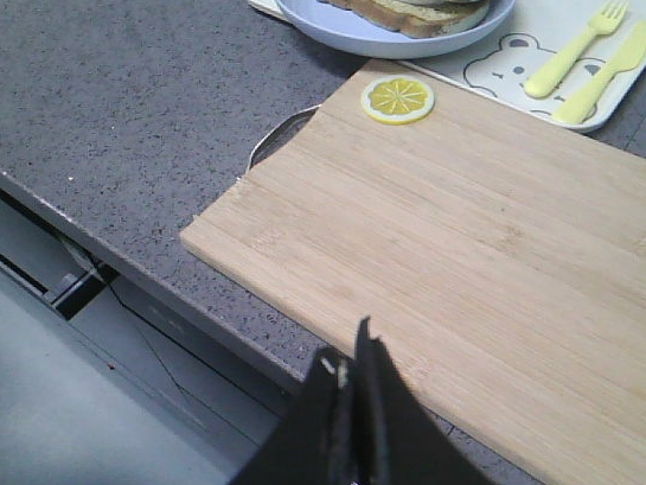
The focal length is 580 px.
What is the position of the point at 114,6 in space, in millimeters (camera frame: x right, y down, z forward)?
(-215, -243, 609)

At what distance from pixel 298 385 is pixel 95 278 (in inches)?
14.52

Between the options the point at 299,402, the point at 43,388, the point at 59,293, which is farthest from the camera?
the point at 43,388

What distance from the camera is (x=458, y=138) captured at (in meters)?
0.44

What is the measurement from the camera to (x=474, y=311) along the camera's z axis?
0.35 metres

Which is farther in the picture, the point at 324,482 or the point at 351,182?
the point at 351,182

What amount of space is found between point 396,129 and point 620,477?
27.3 cm

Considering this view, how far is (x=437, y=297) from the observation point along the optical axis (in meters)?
0.35

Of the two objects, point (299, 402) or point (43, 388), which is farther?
point (43, 388)

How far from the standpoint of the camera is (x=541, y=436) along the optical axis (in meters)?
0.30

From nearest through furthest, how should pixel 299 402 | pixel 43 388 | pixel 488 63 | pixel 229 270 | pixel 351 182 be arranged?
pixel 299 402 < pixel 229 270 < pixel 351 182 < pixel 488 63 < pixel 43 388

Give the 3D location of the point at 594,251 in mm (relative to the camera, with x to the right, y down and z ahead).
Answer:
(171, 6, 365)

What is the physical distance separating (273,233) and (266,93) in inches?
6.67

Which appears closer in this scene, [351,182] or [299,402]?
[299,402]

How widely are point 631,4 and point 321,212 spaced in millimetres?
384

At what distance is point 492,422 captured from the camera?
1.007 ft

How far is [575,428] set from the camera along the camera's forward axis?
0.30 metres

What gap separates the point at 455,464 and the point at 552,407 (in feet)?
0.87

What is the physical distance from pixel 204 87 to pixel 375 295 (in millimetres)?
272

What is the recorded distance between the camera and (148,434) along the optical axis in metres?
1.20

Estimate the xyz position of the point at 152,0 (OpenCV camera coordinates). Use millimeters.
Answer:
(-177, -252, 613)

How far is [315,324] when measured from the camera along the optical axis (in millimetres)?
353

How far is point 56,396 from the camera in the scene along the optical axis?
126.9cm
